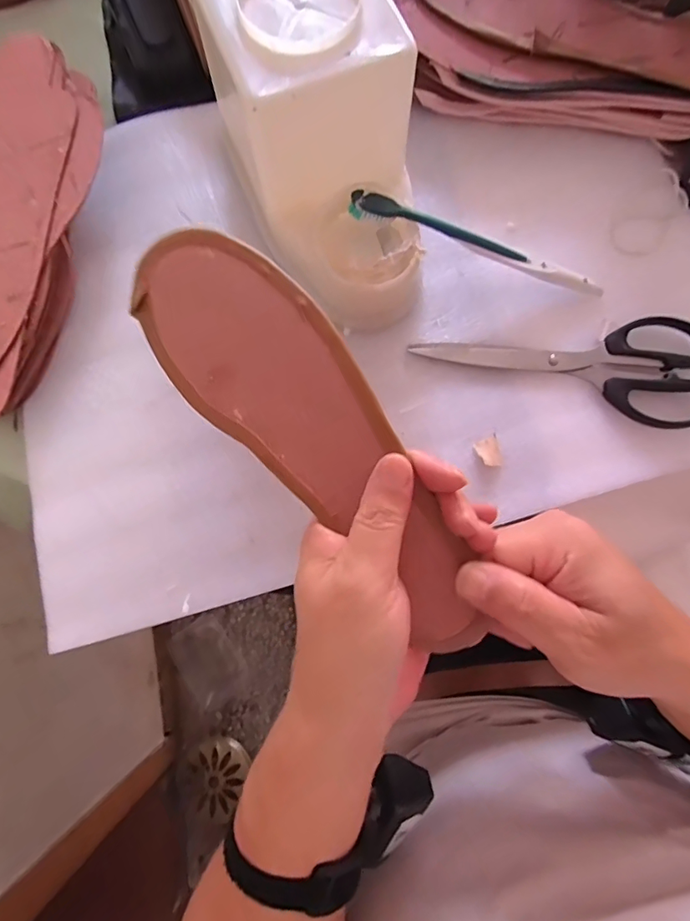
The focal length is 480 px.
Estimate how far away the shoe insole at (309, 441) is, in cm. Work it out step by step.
Edges: (140, 261), (484, 630)
Real size: about 24.8 cm
Apparent size = sqrt((484 - 140)^2 + (630 - 261)^2) = 504 px
Depth = focal length * real size / apparent size = 480 * 24.8 / 504 = 23.6 cm
